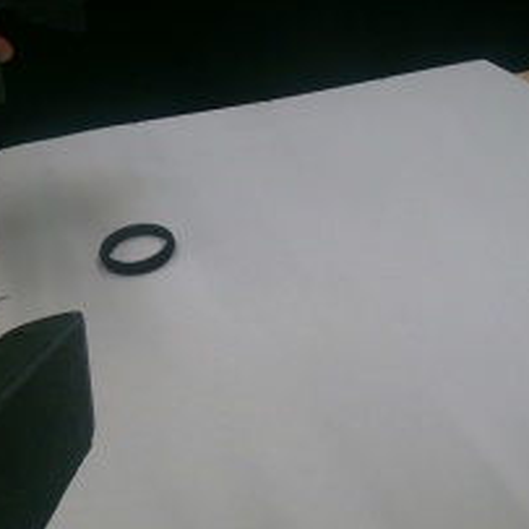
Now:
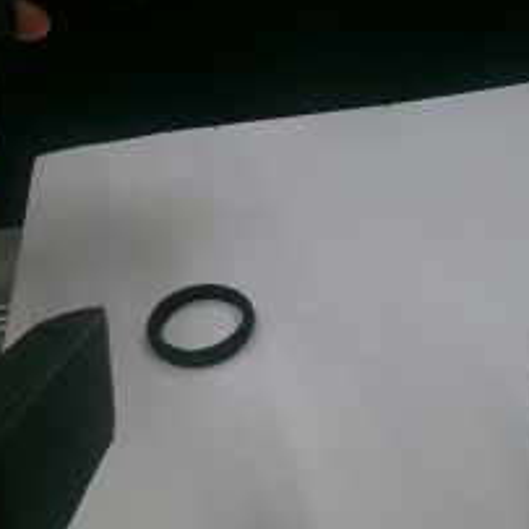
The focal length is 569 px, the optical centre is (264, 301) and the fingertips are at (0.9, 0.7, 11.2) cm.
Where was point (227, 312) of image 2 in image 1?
[156, 240]
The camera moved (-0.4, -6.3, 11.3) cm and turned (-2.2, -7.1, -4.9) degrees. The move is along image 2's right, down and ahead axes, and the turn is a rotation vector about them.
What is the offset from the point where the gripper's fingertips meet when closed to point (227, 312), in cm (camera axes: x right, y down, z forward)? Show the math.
In image 1: (156, 240)
Lens distortion: small
Corrected for the turn = (156, 240) rotated by (2.2, 7.1, 4.9) degrees = (234, 213)
Disparity in y = 213 - 312 = -99 px
Pixels from centre = 213 - 301 = -88 px
Depth = (focal length * move down - pixels from centre * move ahead) / disparity = (569 * (-6.3) - (-88) * 11.3) / (-99) = (-3584.7 - (-994.4)) / (-99) = -2590.3 / (-99) = 26.2 cm
Right of the camera = (x - centre x) * depth / focal length = (227 - 264) * 26.2 / 569 = -1.7 cm
Down from the camera = (y - centre y) * depth / focal length = (312 - 301) * 26.2 / 569 = 0.5 cm
From the fingertips = (right, down, depth) - fingertips = (-1.7, 0.5, 26.2) - (0.9, 0.7, 11.2) = (-2.6, -0.2, 15.0) cm
Would closing now pinch that exact spot? no
